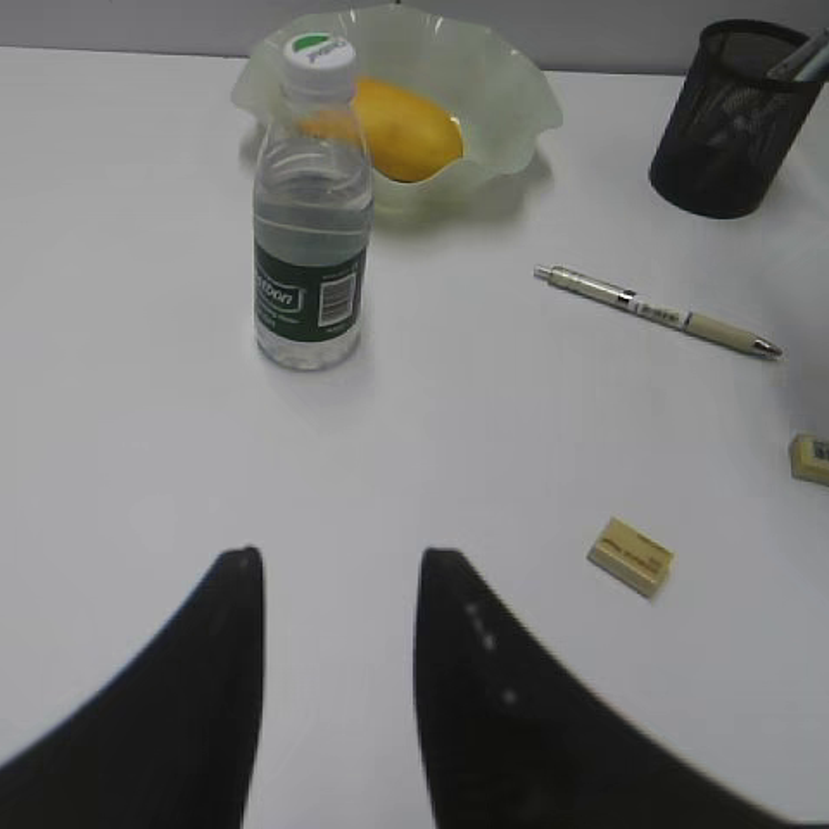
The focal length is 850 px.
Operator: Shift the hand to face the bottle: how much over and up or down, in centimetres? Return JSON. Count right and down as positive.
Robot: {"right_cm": -0.8, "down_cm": -2.3}
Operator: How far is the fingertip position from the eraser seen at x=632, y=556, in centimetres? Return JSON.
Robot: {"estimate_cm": 30.8}
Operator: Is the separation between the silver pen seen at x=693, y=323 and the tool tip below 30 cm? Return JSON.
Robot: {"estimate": false}
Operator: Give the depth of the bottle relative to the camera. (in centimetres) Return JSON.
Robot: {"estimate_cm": 38.5}
